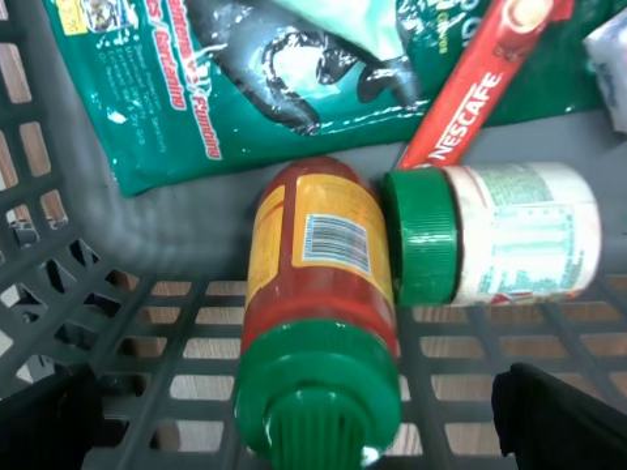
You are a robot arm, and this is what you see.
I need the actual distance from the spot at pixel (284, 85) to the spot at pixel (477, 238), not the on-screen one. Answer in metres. About 0.111 metres
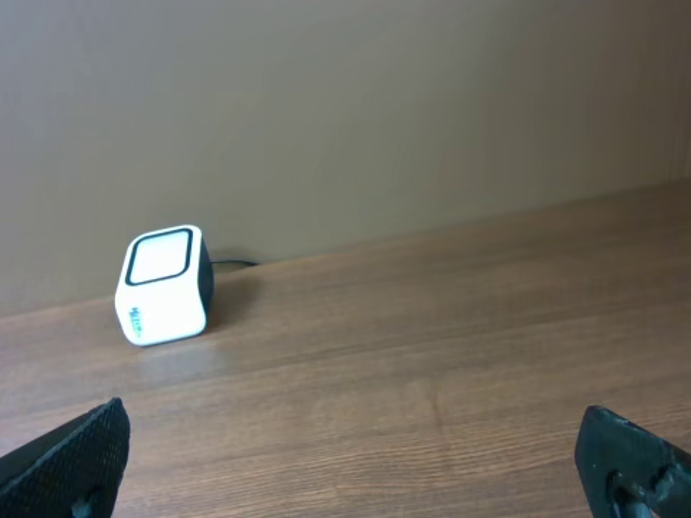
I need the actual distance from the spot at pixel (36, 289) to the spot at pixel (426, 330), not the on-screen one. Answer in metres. About 0.532 metres
